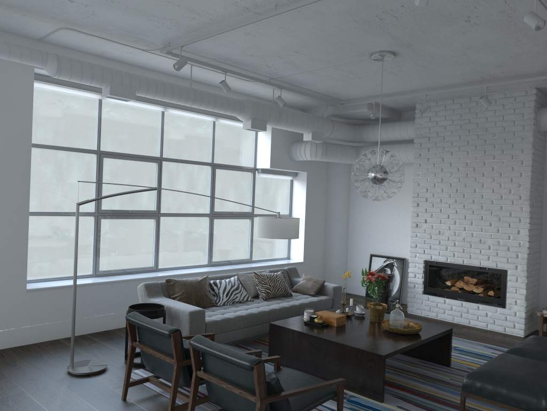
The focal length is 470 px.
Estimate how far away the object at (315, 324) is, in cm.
477.1
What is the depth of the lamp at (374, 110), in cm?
695.2
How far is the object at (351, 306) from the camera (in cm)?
532.1
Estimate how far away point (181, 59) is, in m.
4.73
